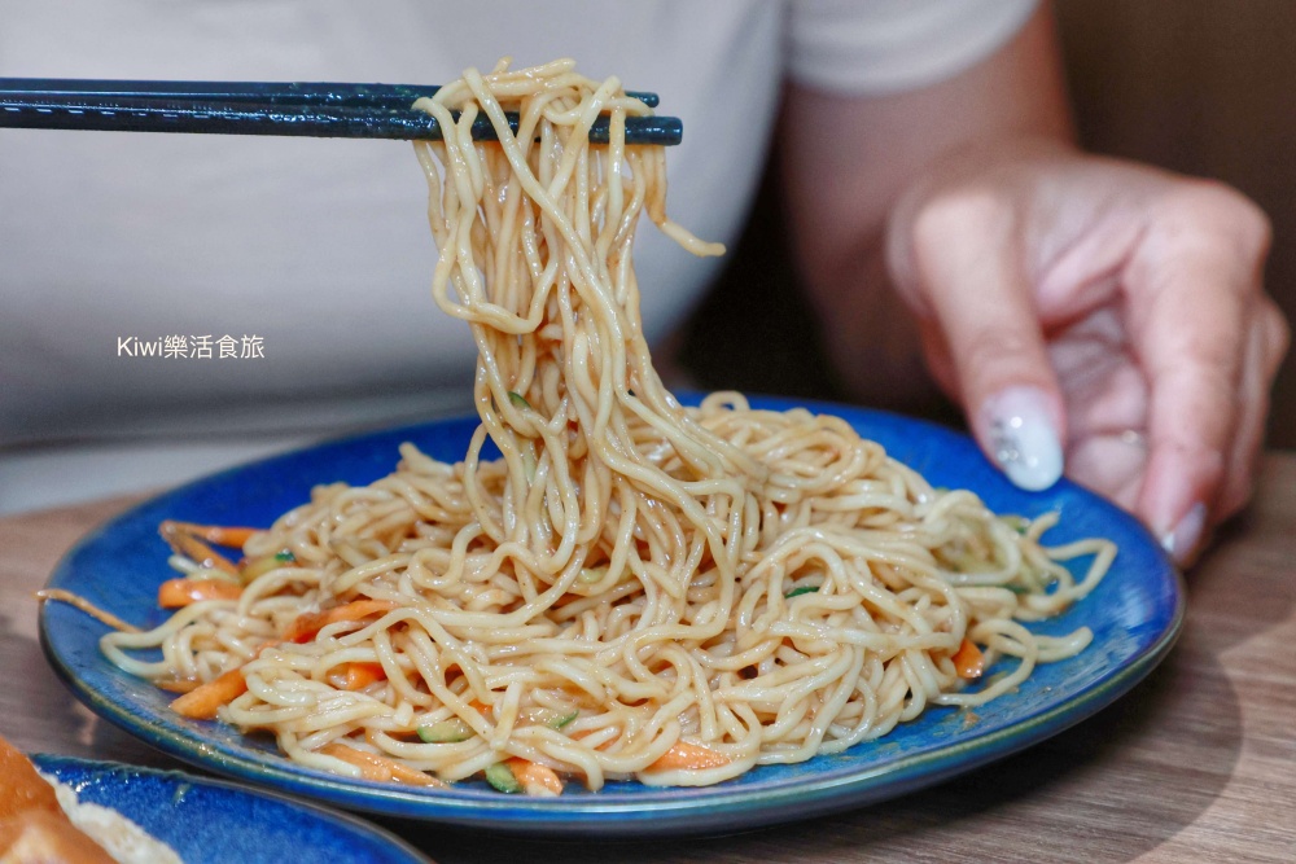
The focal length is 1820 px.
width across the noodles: 200mm
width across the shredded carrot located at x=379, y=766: 5mm
